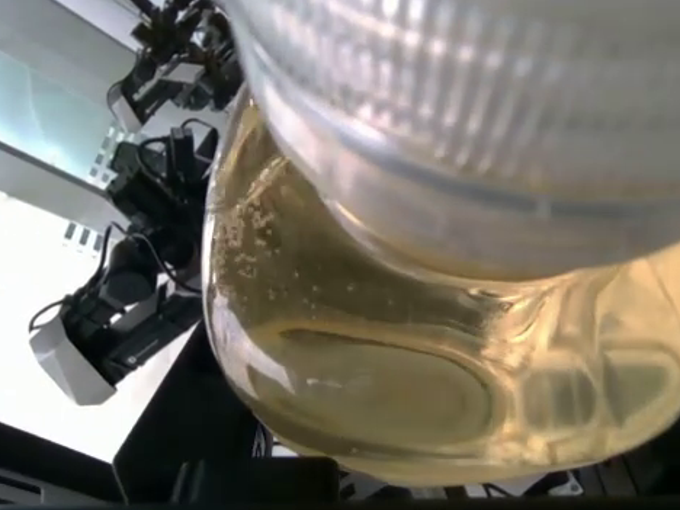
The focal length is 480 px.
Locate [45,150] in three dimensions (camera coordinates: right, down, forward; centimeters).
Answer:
(-167.5, -59.8, 277.8)

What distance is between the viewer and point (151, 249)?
596mm

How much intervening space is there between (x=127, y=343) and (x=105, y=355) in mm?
40

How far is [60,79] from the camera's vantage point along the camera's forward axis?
2621mm

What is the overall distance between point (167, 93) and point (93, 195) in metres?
1.418

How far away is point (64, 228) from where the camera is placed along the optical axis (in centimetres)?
276.1

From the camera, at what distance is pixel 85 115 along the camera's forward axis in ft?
8.957

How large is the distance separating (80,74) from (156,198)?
8.243 ft

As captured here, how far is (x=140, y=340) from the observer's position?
668 millimetres

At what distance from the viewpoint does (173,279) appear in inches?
24.04

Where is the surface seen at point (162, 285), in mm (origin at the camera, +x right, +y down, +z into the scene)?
(-231, 40, 631)

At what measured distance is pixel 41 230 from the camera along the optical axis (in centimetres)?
264.7

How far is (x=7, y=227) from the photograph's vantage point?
2.532 metres

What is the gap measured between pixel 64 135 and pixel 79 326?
8.350ft

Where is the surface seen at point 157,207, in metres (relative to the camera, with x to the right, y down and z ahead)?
(-0.223, -0.059, 0.593)

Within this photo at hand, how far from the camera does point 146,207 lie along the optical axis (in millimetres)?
591
